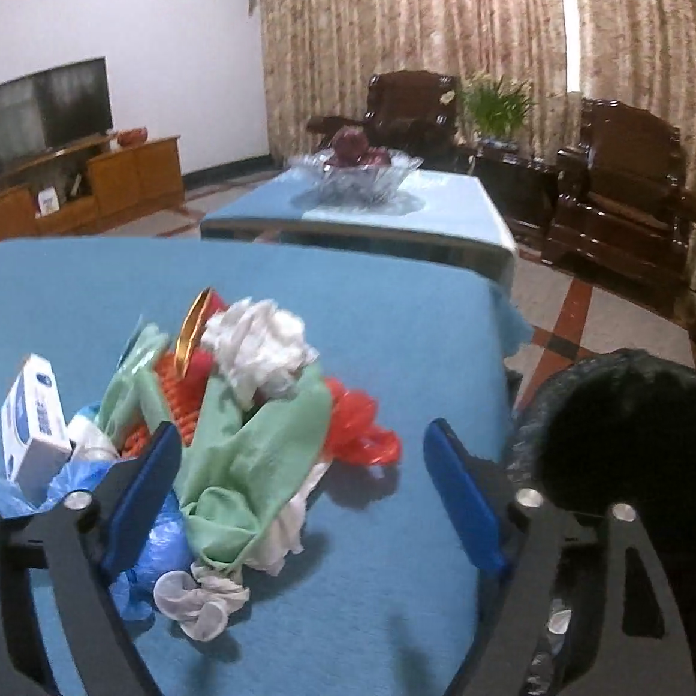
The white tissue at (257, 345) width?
About 5.1 cm, judging by the image.

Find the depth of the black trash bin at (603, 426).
22.8 cm.

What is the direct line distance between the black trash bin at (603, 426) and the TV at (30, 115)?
314.3 cm

